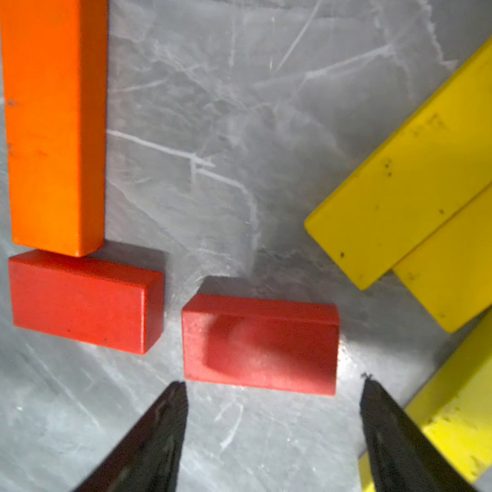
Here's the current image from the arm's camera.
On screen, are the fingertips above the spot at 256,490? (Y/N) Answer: Y.
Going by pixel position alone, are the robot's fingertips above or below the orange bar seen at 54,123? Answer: Below.
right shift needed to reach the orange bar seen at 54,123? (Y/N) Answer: N.
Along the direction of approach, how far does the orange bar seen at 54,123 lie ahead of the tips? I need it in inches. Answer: 1.6 inches.
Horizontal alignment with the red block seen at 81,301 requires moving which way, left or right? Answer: Left.
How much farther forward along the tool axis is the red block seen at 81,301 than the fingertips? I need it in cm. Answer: 2.5 centimeters.
